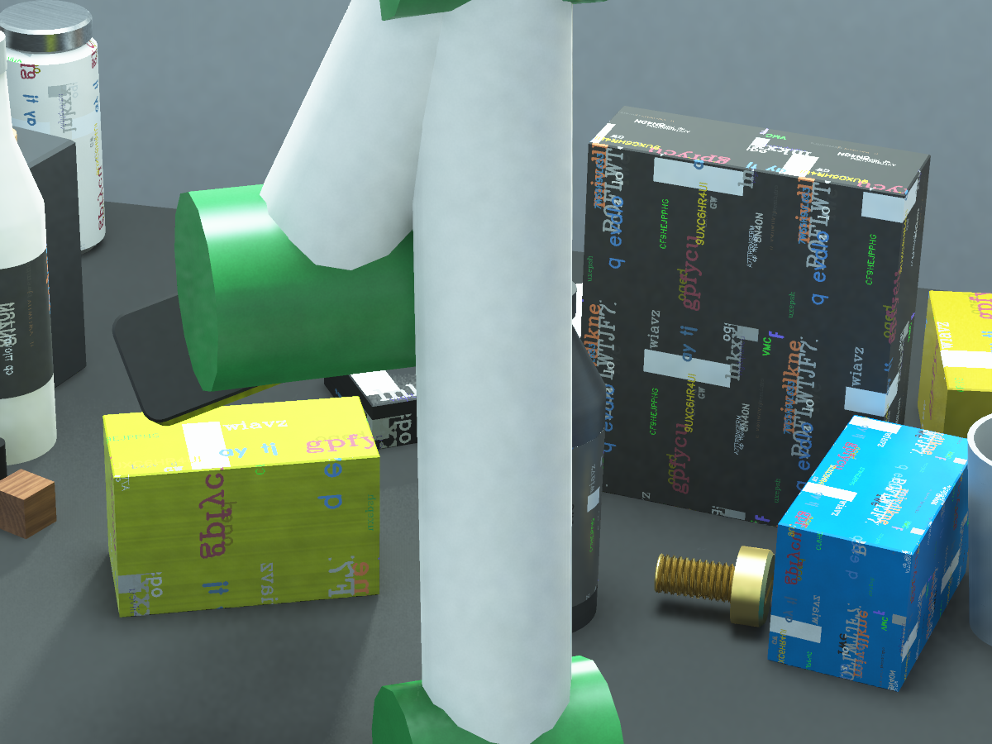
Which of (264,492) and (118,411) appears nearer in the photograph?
(264,492)

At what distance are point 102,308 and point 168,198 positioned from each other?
18.98 inches

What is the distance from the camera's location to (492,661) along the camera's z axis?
102.5cm

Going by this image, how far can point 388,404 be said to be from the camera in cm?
153.3

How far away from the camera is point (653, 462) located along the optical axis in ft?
4.883

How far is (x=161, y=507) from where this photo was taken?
4.471 ft

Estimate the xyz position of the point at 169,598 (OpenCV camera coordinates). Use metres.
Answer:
(-0.159, 0.110, 1.387)

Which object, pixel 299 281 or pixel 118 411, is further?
pixel 118 411

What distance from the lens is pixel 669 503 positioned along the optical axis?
4.907 feet

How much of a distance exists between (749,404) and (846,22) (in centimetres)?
61.1

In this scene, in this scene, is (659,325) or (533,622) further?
(659,325)

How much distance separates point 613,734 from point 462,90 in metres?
0.254

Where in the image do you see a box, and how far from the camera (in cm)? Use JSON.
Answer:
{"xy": [743, 303], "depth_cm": 143.0}

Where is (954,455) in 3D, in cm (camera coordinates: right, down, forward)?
(22.4, 4.1, 139.3)

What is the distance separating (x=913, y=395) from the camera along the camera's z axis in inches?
63.60

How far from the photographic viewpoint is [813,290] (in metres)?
1.413

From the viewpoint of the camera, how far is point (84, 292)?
1711 millimetres

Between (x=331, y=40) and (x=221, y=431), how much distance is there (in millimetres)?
737
